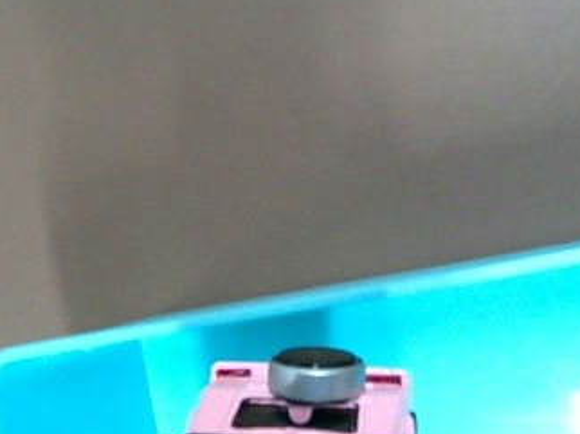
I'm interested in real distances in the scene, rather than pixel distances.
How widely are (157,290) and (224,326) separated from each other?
3.5 cm

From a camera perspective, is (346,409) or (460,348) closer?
(346,409)

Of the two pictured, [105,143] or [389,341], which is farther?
[105,143]

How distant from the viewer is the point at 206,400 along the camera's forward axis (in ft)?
0.50

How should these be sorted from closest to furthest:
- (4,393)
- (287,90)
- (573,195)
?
(4,393) → (573,195) → (287,90)

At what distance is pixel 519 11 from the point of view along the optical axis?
0.28 m

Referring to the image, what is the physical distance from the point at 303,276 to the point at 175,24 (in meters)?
0.12

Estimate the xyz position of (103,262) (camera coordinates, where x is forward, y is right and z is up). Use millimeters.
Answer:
(325, -84, -21)

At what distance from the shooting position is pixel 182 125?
315 millimetres

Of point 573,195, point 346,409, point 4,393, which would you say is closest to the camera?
point 346,409

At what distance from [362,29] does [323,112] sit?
0.128ft

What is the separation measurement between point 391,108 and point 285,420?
0.18 metres

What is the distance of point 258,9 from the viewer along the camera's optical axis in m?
0.31

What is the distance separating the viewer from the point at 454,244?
293mm

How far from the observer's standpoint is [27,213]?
1.087ft

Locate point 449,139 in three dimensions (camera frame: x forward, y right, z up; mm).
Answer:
(292, 68, 33)

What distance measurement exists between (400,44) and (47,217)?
0.583 ft

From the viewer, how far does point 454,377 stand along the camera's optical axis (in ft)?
0.96

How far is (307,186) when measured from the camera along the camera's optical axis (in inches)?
12.00

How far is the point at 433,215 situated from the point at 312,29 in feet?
0.31

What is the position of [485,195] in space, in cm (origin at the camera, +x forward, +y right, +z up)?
(29.0, 8.3, 0.9)

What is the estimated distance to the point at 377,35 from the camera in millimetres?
296

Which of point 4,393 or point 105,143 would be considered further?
point 105,143
